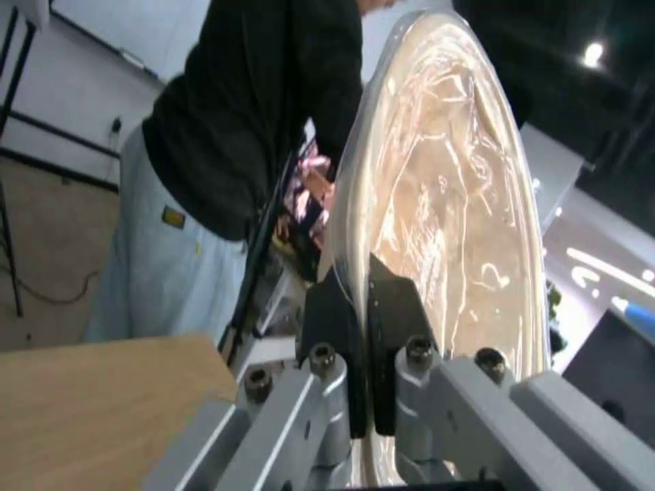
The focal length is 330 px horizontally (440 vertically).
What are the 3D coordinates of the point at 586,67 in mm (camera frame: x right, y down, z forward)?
(2800, -1469, 3526)

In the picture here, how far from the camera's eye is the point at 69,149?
2.195m

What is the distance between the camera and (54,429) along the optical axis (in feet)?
1.311

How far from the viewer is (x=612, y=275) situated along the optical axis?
4.354 meters

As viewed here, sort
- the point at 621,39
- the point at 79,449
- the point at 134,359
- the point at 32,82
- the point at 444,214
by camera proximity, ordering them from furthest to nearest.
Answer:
the point at 621,39 > the point at 32,82 > the point at 134,359 > the point at 79,449 > the point at 444,214

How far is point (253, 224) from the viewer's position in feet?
2.886

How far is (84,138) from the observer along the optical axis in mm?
2202

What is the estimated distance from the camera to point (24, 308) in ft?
4.960

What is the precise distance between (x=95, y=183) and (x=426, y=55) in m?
2.861

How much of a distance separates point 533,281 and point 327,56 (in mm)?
561

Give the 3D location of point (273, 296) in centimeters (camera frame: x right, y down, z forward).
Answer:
(-24.5, 16.5, 156.5)

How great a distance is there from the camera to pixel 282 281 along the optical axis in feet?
5.037

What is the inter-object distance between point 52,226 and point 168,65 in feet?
3.458

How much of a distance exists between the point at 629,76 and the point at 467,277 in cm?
447.5

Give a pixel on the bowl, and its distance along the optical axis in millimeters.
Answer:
(443, 204), 193 millimeters

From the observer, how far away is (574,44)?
11.381 ft

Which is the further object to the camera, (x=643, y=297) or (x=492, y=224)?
(x=643, y=297)

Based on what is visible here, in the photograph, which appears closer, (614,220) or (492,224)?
(492,224)
